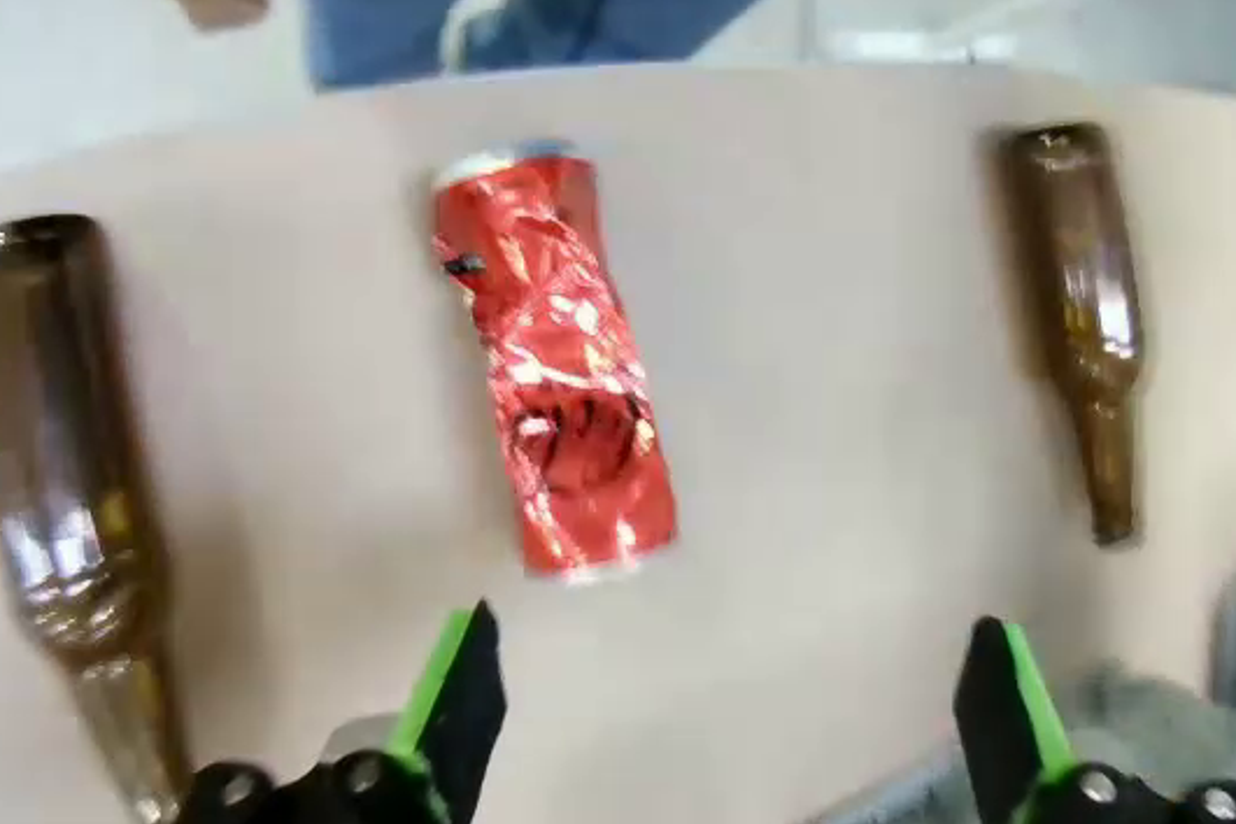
### Find the depth of the red can near (520, 245).
0.227 meters

### how long is the thing, the red can near (520, 245)
0.123 meters

### Find the true width of the red can near (520, 245).
0.042 meters

